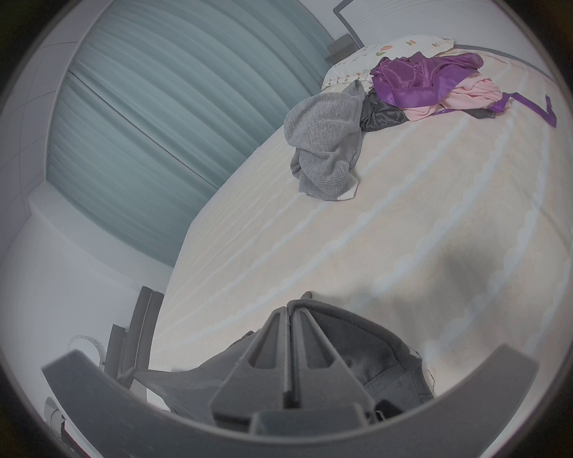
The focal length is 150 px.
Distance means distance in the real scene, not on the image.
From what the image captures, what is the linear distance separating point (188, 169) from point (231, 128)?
1.809 ft

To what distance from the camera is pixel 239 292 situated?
28.3 cm

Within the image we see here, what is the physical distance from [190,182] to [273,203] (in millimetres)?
1370

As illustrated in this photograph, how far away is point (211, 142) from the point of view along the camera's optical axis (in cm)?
115.8

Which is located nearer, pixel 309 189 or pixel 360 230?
pixel 360 230

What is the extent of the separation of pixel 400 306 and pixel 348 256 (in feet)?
0.267

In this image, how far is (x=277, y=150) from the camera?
61.2 centimetres

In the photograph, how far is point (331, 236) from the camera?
212mm

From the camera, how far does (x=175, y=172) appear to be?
1232 mm

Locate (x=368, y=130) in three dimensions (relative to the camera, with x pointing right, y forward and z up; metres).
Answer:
(0.178, 0.275, 0.212)

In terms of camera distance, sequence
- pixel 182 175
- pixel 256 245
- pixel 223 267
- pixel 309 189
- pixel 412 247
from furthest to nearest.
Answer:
pixel 182 175
pixel 223 267
pixel 256 245
pixel 309 189
pixel 412 247

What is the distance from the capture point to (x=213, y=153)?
1219mm

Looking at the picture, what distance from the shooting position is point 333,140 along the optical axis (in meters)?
0.228

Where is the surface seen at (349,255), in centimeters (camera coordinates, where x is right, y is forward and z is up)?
(7.7, 17.8, -3.3)

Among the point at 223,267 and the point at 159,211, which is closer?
the point at 223,267

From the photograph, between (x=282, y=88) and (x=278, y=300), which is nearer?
(x=278, y=300)

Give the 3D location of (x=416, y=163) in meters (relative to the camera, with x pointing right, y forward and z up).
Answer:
(0.186, 0.169, 0.093)

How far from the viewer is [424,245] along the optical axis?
0.406 ft

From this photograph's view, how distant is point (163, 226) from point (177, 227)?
0.183m

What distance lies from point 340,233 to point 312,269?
0.203ft

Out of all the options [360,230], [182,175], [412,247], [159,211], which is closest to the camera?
[412,247]

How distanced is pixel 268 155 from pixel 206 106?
900 mm

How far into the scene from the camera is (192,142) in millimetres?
1113
